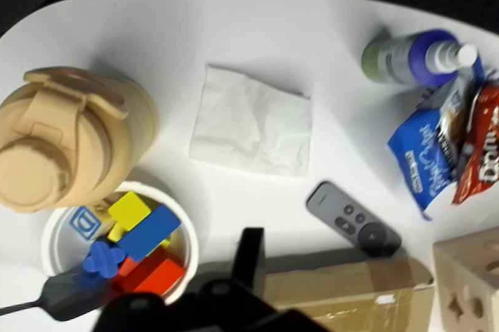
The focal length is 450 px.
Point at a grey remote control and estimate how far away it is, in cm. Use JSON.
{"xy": [353, 218], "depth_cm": 57.5}
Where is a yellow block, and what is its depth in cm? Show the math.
Position in the image: (129, 211)
Edges: (112, 205), (133, 228)
Size in pixels = sqrt((133 - 112)^2 + (228 - 205)^2) = 31 px
Actual size ≈ 3.0 cm
Distance = focal length * actual size / size in pixels = 450 * 3.0 / 31 = 43.5 cm
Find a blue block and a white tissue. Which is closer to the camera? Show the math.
Blue block: pixel (149, 233), depth ≈ 46.3 cm
White tissue: pixel (251, 122), depth ≈ 51.3 cm
Compare the depths: 46.3 < 51.3
Answer: blue block
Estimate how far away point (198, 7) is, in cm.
48.7
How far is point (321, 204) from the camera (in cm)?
56.6
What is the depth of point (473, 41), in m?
0.565
